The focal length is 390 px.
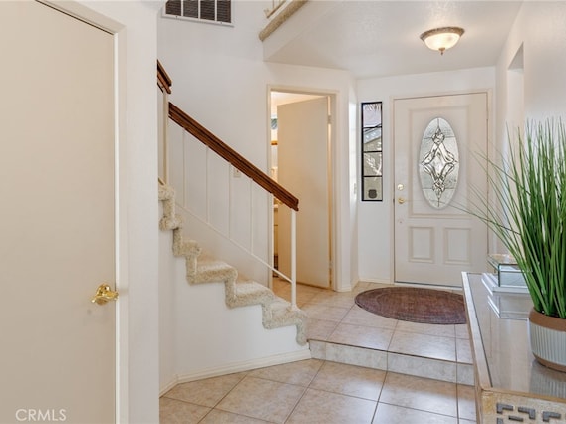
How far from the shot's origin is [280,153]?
470cm

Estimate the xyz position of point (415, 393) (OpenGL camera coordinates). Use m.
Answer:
(0.81, -1.12, -2.41)

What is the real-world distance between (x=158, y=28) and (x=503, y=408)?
3.39 meters

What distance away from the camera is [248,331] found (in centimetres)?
270

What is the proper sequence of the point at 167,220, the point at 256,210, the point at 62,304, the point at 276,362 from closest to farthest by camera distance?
the point at 62,304
the point at 167,220
the point at 276,362
the point at 256,210

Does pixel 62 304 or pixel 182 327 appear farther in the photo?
pixel 182 327

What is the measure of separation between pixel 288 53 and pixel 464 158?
2121 millimetres

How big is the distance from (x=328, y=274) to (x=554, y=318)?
3202mm

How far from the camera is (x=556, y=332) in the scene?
100cm

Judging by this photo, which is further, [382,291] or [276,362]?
[382,291]

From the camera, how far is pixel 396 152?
430cm

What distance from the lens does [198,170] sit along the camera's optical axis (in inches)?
135

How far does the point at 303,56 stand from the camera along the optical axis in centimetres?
358

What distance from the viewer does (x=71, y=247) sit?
1248 millimetres

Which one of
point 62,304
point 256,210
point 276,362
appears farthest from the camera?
point 256,210

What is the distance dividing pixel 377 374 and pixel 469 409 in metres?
0.59

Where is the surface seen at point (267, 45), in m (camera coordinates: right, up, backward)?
(-0.15, 1.56, -3.60)

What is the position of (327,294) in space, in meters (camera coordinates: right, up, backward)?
(0.46, -0.85, -4.02)

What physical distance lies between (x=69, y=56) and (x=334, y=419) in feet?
6.92

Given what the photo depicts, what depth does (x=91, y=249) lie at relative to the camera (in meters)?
1.32

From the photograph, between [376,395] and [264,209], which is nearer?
[376,395]

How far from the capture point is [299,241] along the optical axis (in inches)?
175

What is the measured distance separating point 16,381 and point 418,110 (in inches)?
163
